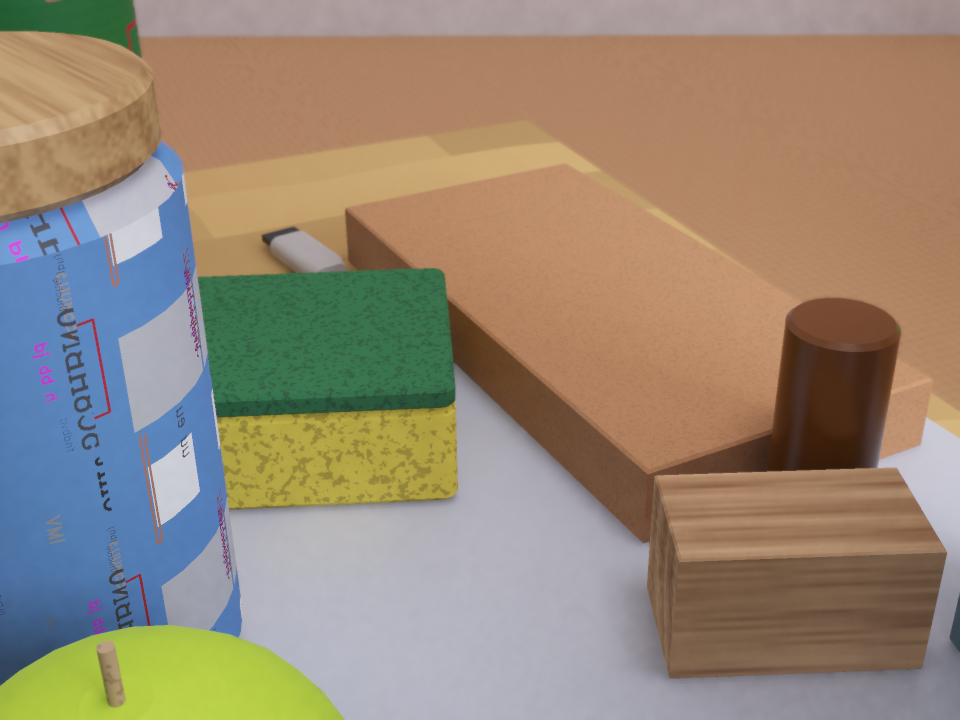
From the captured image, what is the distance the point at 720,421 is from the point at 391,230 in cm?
15.8

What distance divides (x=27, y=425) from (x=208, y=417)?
0.145 feet

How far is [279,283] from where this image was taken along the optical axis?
0.37m

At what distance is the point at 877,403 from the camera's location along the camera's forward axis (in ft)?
0.94

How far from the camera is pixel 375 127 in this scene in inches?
106.48

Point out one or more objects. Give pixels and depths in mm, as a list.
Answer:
- cylinder [833, 386]: 283 mm
- box [605, 329]: 368 mm

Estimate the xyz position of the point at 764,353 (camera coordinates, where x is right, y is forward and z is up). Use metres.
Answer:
(0.081, 0.354, 0.002)

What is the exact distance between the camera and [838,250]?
2.12 metres

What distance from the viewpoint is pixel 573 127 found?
2690 millimetres

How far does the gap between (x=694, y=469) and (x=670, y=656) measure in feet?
0.18

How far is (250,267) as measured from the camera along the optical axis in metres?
0.47

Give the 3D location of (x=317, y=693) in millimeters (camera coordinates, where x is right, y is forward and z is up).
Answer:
(-26, 197, -53)

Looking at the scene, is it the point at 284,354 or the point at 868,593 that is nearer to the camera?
the point at 868,593

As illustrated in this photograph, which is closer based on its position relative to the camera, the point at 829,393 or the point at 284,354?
the point at 829,393

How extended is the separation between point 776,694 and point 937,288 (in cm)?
184.9

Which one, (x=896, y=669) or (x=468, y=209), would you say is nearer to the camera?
(x=896, y=669)

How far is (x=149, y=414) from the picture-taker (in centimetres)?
22.7

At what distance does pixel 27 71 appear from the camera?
221mm
